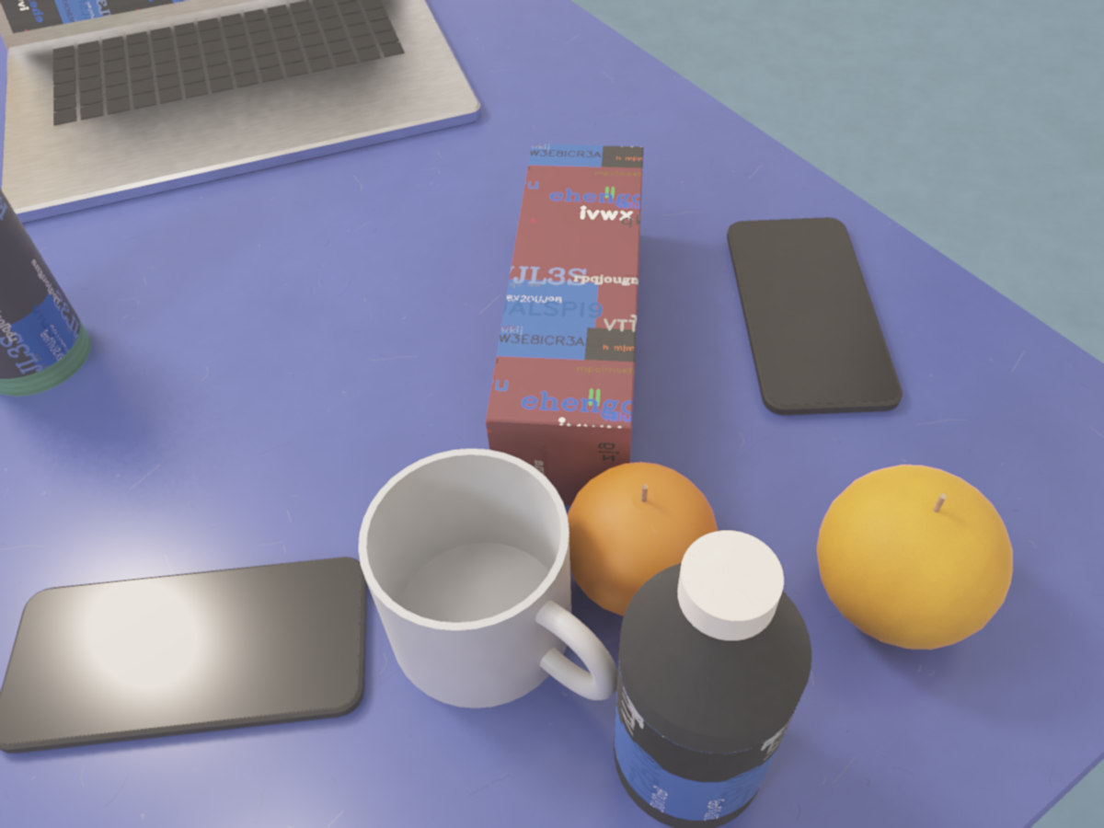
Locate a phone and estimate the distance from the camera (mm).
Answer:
(186, 654), 421 mm

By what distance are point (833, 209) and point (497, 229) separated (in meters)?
0.222

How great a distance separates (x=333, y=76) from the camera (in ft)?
2.327

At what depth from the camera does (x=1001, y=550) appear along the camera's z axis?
0.380m

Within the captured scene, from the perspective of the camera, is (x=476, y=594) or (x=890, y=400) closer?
(x=476, y=594)

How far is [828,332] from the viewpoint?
53.3cm

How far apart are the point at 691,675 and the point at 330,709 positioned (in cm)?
18.7

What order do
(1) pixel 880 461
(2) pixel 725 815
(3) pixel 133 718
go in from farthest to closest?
(1) pixel 880 461, (3) pixel 133 718, (2) pixel 725 815

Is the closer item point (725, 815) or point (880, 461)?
point (725, 815)

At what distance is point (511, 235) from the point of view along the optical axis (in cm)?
60.6

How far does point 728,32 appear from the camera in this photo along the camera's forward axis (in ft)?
6.438

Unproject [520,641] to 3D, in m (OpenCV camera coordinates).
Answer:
(-0.013, 0.091, 0.372)

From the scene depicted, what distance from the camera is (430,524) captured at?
43.2 cm

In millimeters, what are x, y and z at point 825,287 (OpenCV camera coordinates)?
(163, -76, 556)

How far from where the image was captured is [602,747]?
398 millimetres

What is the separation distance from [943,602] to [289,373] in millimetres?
363

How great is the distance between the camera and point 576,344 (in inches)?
17.79

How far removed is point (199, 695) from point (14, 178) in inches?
16.82
